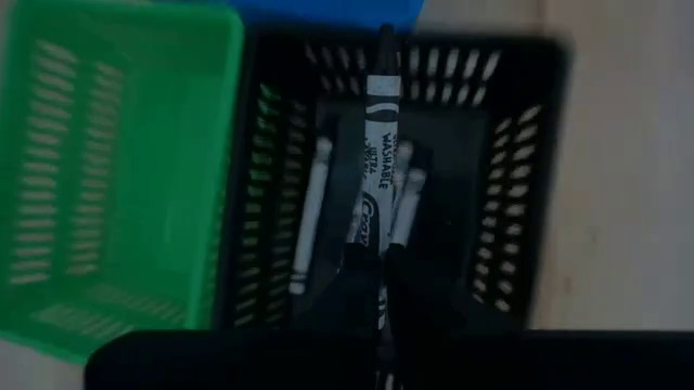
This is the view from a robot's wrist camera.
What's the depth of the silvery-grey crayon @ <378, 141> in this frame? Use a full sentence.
The estimated depth of the silvery-grey crayon @ <378, 141> from the camera is 8.9 centimetres.
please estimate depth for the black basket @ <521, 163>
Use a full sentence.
The black basket @ <521, 163> sits 12.8 centimetres from the camera.
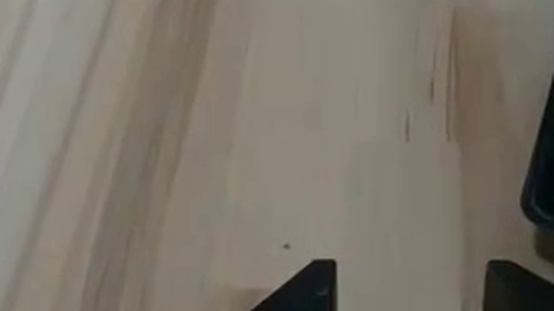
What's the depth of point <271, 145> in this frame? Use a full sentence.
The estimated depth of point <271, 145> from the camera is 27.2 centimetres.
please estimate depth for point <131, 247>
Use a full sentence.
Point <131, 247> sits 25.6 centimetres from the camera.
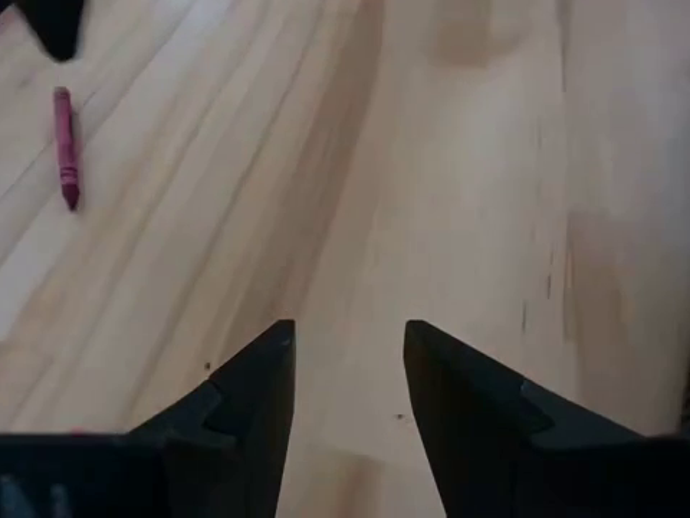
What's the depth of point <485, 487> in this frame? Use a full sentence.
The estimated depth of point <485, 487> from the camera is 7.1 centimetres.
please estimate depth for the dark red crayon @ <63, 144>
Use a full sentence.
The dark red crayon @ <63, 144> sits 24.0 centimetres from the camera.
